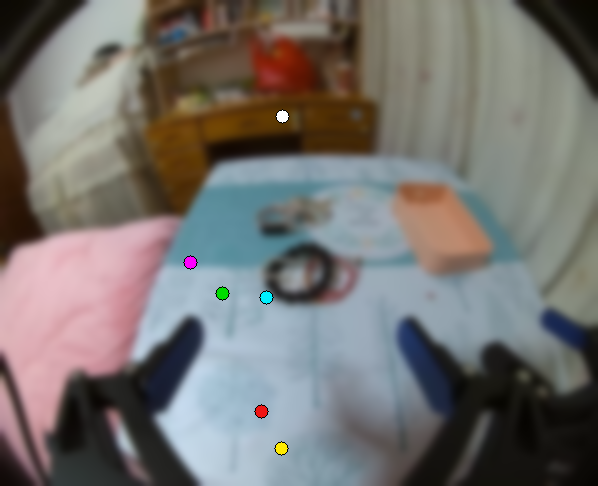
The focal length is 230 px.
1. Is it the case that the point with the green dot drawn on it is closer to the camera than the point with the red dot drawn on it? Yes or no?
No
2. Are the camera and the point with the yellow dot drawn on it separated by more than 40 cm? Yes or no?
No
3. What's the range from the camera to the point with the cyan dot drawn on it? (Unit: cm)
28.5 cm
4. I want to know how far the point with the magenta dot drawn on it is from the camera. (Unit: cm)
33.3 cm
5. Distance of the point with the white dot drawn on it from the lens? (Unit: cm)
92.3 cm
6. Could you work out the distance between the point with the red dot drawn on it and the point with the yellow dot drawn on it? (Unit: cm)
4.6 cm
